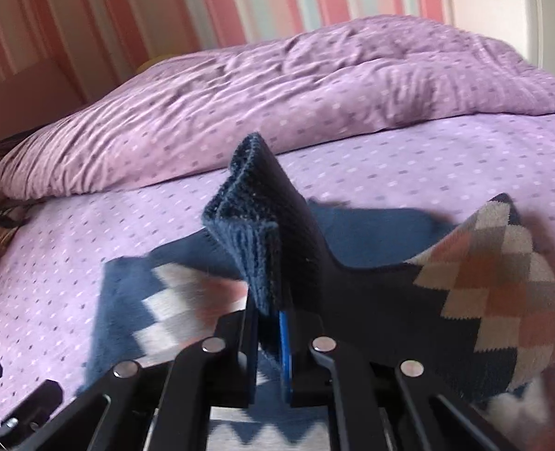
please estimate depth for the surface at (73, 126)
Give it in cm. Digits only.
60.4
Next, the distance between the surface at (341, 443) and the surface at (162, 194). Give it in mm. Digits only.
573
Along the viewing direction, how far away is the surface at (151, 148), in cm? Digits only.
54.3
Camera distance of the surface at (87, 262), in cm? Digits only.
45.1
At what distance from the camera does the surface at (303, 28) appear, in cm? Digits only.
115.5
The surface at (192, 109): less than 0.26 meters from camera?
no
